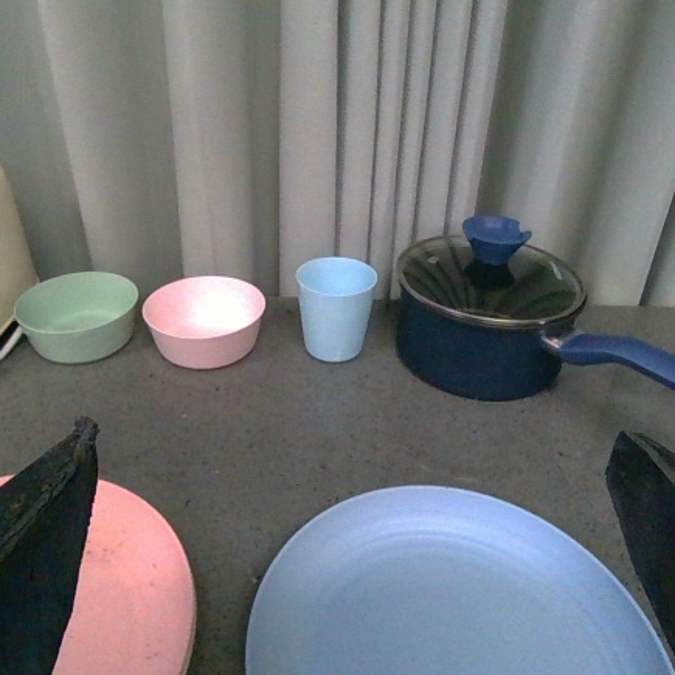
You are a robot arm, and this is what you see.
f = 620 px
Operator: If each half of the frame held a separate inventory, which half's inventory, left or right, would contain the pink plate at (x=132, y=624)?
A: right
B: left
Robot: B
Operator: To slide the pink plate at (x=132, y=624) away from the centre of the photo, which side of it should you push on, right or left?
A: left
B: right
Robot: B
